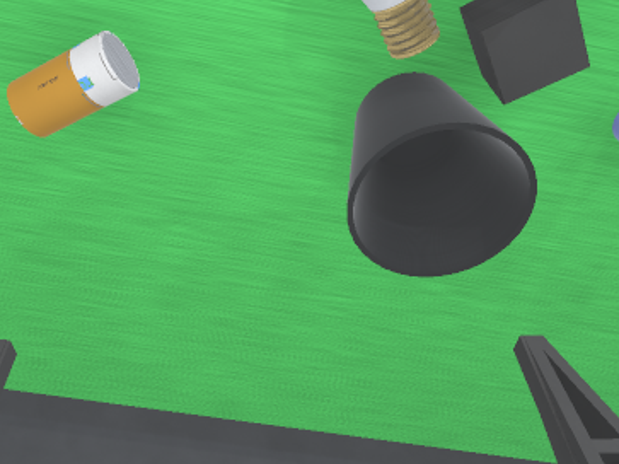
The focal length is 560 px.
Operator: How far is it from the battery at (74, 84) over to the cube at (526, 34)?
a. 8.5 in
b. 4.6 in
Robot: a.
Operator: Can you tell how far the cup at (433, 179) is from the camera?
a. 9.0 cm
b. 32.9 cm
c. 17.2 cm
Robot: b.
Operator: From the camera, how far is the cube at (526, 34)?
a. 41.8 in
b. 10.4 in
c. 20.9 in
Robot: b.
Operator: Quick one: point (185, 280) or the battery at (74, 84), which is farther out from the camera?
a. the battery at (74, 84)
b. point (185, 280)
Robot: b.
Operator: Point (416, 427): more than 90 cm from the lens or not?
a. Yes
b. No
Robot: b.
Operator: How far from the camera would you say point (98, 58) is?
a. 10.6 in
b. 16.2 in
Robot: a.
